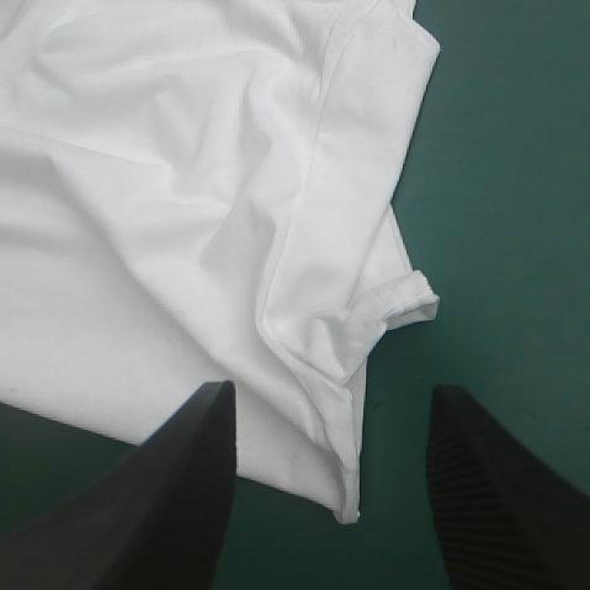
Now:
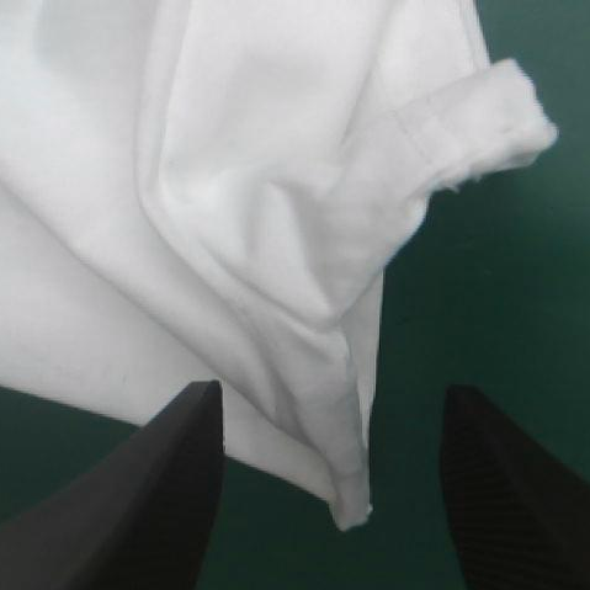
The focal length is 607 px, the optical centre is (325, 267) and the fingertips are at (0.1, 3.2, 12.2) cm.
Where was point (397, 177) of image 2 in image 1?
[374, 312]
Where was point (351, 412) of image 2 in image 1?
[353, 432]
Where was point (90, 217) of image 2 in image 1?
[221, 339]
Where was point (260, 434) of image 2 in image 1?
[296, 469]
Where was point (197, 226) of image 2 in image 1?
[280, 340]
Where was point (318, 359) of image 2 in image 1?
[338, 399]
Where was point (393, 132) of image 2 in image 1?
[372, 295]
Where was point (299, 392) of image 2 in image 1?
[328, 417]
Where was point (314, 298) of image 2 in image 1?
[337, 369]
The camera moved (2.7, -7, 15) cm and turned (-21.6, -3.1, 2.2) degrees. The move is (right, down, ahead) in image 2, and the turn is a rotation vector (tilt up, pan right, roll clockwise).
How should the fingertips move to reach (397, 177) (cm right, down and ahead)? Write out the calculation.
Same point in image 1: (374, 312)
Lens distortion: small
Corrected for the turn = (374, 312) rotated by (21.6, 3.1, -2.2) degrees = (408, 74)
Shift in y = 74 - 177 = -103 px
Pixels from centre = 74 - 267 = -193 px
Depth = (focal length * move down - pixels from centre * move ahead) / shift = (607 * (-7) - (-193) * 15) / (-103) = (-4249 - (-2895)) / (-103) = -1354 / (-103) = 13.1 cm
Right of the camera = (x - centre x) * depth / focal length = (397 - 325) * 13.1 / 607 = 1.6 cm
Down from the camera = (y - centre y) * depth / focal length = (177 - 267) * 13.1 / 607 = -1.9 cm
Offset = (right, down, depth) - fingertips = (1.6, -1.9, 13.1) - (0.1, 3.2, 12.2) = (1.5, -5.1, 0.9) cm
Is that point where the fingertips would close? no
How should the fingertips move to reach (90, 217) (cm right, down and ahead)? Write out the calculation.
Same point in image 1: (221, 339)
Lens distortion: small
Corrected for the turn = (221, 339) rotated by (21.6, 3.1, -2.2) degrees = (251, 110)
Shift in x = 251 - 90 = 161 px
Pixels from centre = 251 - 325 = -74 px
Depth = (focal length * move right - pixels from centre * move ahead) / shift = (607 * 2.7 - (-74) * 15) / 161 = (1638.9 - (-1110)) / 161 = 2748.9 / 161 = 17.1 cm
Right of the camera = (x - centre x) * depth / focal length = (90 - 325) * 17.1 / 607 = -6.6 cm
Down from the camera = (y - centre y) * depth / focal length = (217 - 267) * 17.1 / 607 = -1.4 cm
Offset = (right, down, depth) - fingertips = (-6.6, -1.4, 17.1) - (0.1, 3.2, 12.2) = (-6.7, -4.6, 4.9) cm
Is that point where the fingertips would close? no
